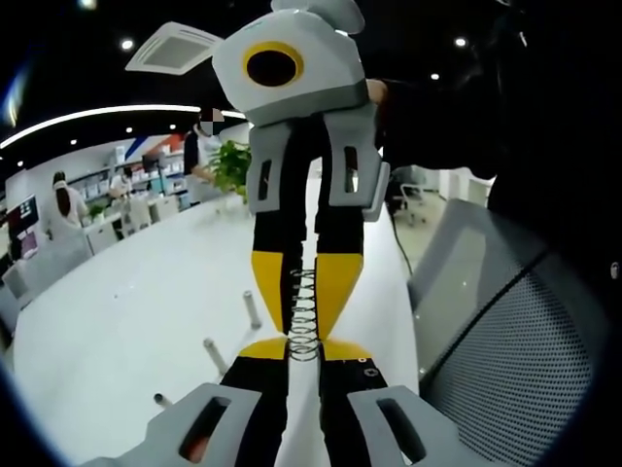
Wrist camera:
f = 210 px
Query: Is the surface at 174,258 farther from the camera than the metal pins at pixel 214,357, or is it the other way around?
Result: the surface at 174,258
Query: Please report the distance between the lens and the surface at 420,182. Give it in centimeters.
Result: 312.3 cm
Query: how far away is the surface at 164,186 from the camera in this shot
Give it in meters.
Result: 3.208 m
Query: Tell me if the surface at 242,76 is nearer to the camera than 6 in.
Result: yes
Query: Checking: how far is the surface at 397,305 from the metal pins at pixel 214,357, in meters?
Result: 0.260 m
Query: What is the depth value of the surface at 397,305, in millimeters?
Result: 282 mm
